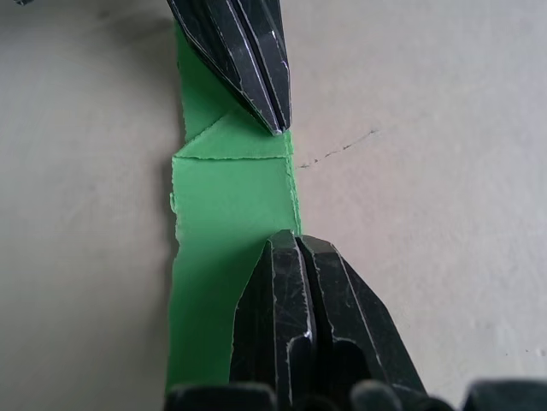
[request] depth of point x=351, y=128
Answer in millimetres.
[reply] about 114 mm
[request] How far away does point x=425, y=343 sit from the point where this was shot in millimetres?
[reply] about 93 mm
[request] What's the 3D distance point x=264, y=277 to point x=425, y=343 in millimetres?
[reply] about 55 mm
